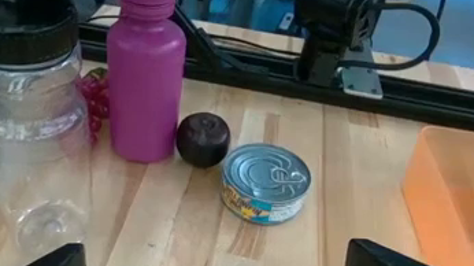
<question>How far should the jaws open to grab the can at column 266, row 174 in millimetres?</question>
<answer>~82 millimeters</answer>
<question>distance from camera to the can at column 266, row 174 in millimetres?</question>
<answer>~424 millimeters</answer>
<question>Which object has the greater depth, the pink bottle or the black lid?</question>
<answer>The pink bottle</answer>
